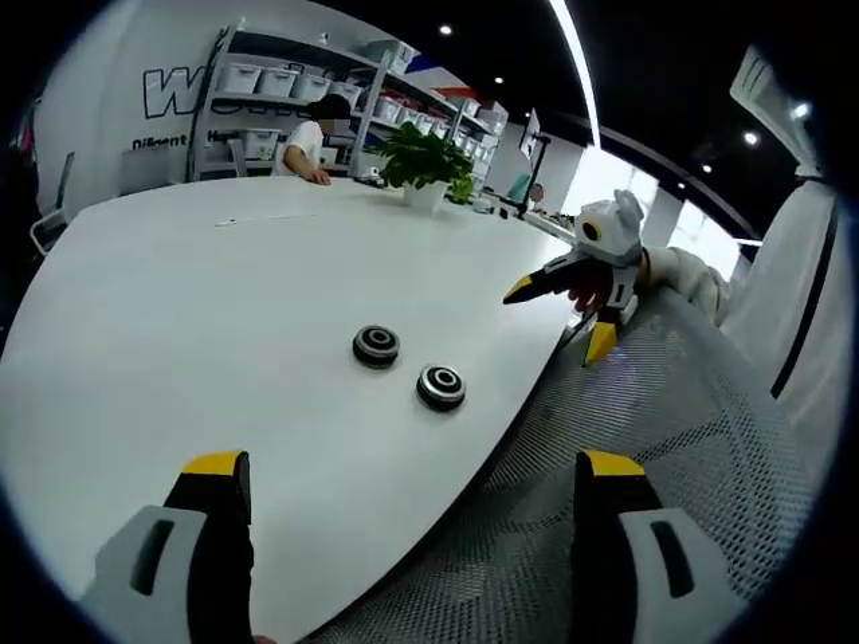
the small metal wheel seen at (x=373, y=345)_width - 0.040 metres
